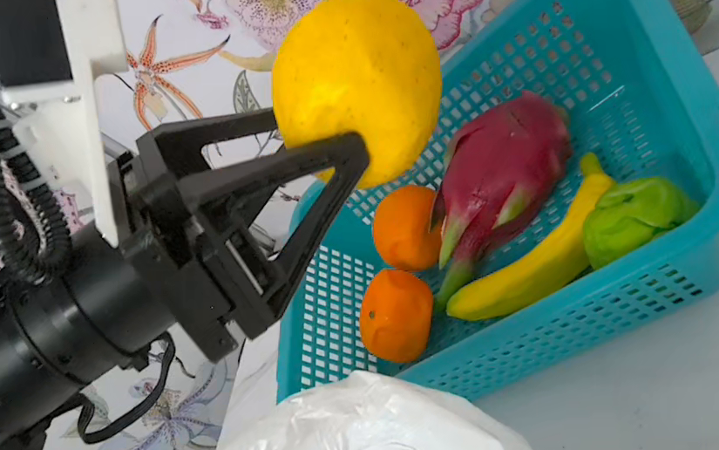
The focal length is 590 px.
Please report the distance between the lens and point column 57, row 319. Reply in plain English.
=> Looks like 23.1 cm.
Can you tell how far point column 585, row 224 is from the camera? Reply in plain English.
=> It's 38.7 cm away.
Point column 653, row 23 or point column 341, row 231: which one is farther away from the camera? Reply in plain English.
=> My answer is point column 341, row 231.
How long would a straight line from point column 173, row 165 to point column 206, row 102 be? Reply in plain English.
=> 43.6 cm or so.
